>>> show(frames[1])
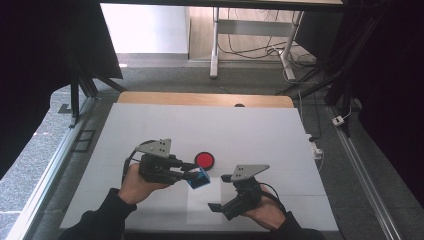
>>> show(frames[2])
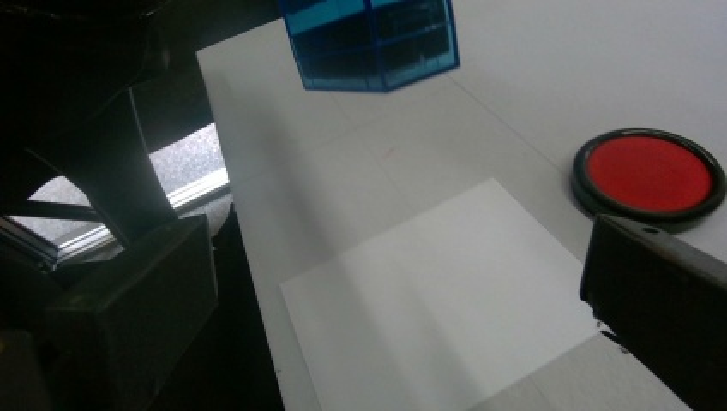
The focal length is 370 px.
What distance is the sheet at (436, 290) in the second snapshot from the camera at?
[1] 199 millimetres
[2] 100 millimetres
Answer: 1
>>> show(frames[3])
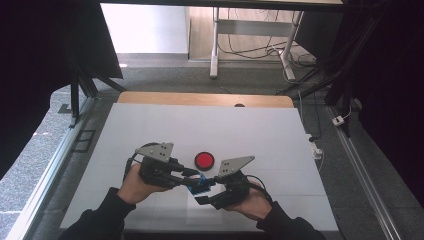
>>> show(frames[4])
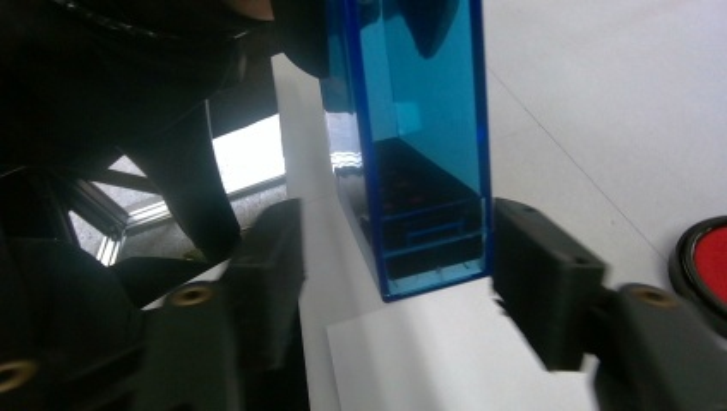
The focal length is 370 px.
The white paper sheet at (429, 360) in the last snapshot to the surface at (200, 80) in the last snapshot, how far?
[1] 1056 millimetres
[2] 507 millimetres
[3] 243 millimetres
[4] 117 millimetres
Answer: 3
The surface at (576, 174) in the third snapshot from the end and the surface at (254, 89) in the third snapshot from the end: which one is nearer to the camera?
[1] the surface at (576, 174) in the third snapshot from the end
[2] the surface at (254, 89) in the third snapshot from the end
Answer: 1
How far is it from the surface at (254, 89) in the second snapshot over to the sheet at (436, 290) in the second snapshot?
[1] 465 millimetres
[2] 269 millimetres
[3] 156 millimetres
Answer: 2
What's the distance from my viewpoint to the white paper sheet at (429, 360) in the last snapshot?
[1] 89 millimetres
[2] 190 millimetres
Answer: 2
